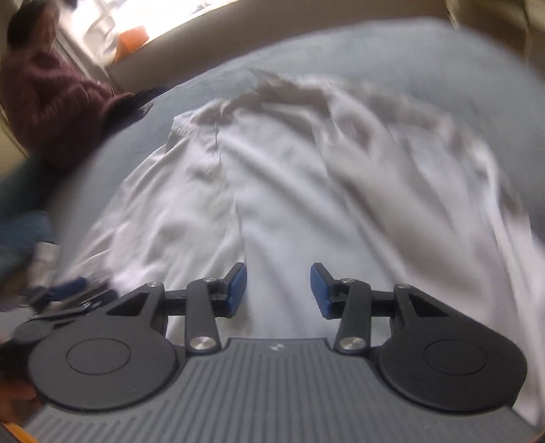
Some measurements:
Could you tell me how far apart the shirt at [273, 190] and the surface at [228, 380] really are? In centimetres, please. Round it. Approximately 25 cm
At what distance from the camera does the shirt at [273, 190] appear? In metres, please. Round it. Approximately 0.28 m
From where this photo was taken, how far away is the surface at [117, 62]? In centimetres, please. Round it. Approximately 114 cm
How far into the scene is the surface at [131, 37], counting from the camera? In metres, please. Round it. Approximately 1.09 m
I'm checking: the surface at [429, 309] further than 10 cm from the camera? No
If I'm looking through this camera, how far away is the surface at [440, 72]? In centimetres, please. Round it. Approximately 33 cm
